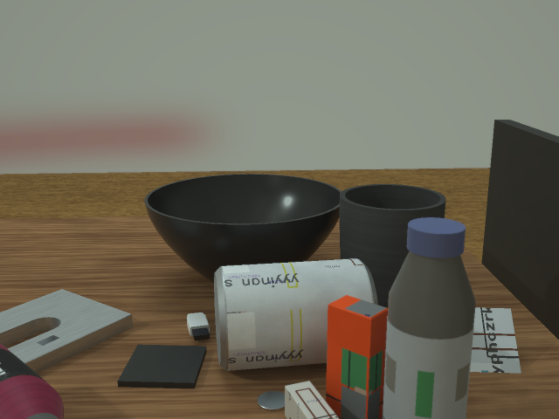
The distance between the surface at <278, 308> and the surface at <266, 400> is 6.0cm.
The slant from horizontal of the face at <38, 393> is 39 degrees.
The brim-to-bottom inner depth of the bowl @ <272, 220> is 7.9cm.
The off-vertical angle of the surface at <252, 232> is 12 degrees.
